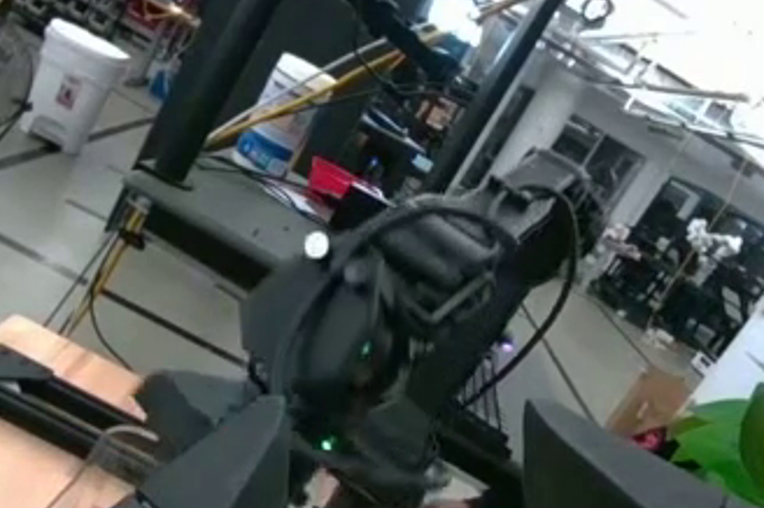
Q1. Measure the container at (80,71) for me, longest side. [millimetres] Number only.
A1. 555

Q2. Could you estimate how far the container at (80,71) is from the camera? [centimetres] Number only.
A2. 361.7

